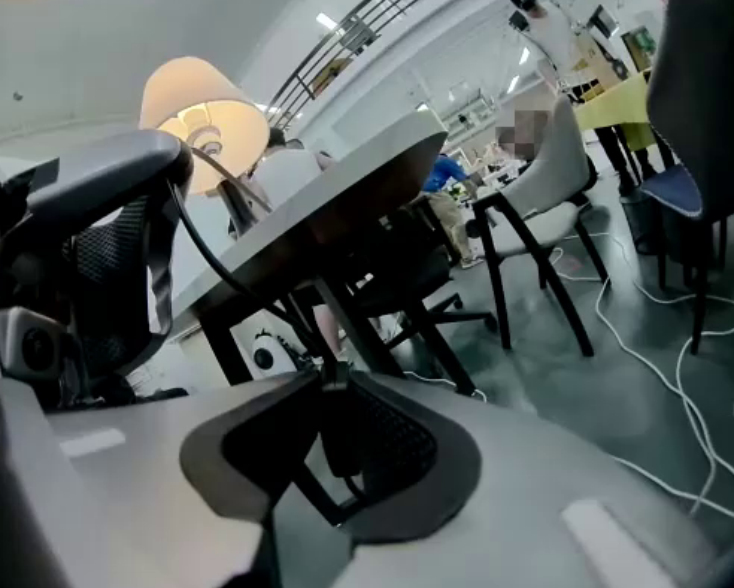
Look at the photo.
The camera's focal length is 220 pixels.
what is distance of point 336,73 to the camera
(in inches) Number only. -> 96
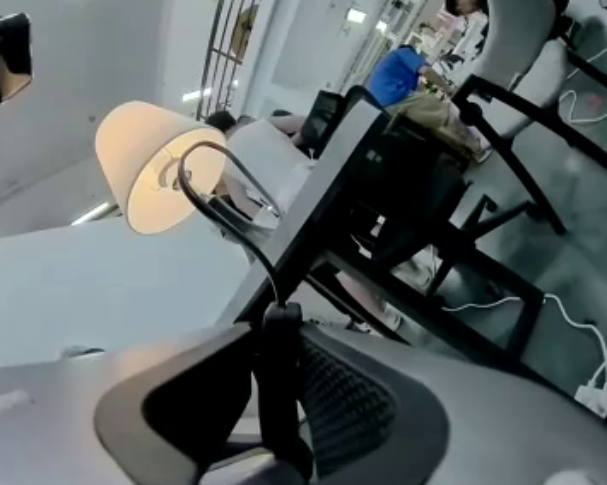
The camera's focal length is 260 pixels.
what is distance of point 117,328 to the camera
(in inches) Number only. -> 66
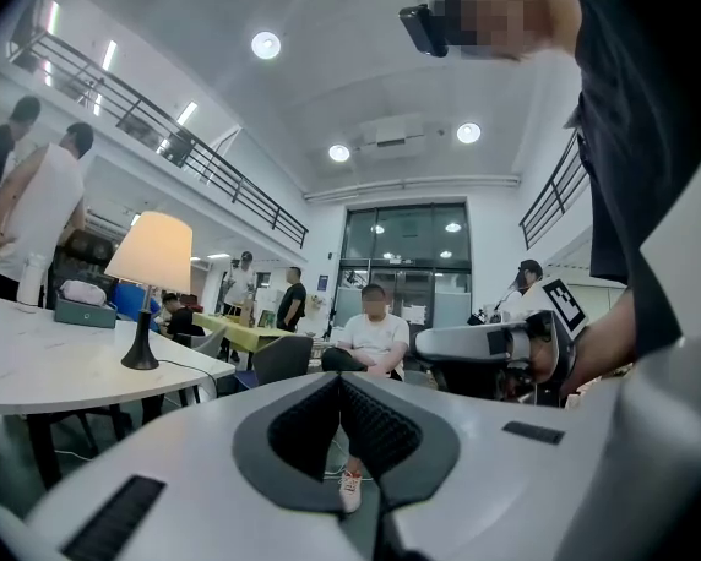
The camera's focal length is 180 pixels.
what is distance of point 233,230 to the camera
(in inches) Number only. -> 128
